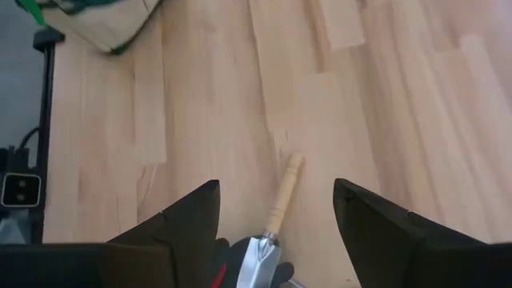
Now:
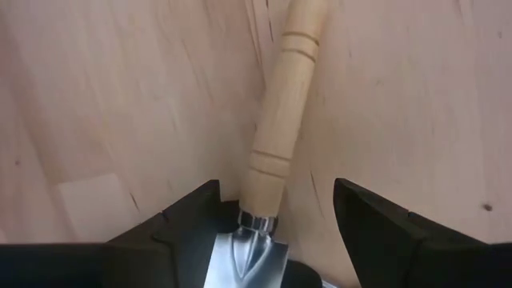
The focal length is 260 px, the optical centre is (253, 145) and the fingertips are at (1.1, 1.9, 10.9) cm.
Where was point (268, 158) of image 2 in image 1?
[276, 210]
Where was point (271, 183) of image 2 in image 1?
[276, 219]
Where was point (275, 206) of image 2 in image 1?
[277, 228]
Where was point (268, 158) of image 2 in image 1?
[276, 210]
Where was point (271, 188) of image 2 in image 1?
[276, 221]
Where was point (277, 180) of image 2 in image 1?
[278, 219]
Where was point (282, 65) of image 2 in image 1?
[284, 177]
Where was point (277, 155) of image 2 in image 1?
[279, 209]
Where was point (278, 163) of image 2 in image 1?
[279, 212]
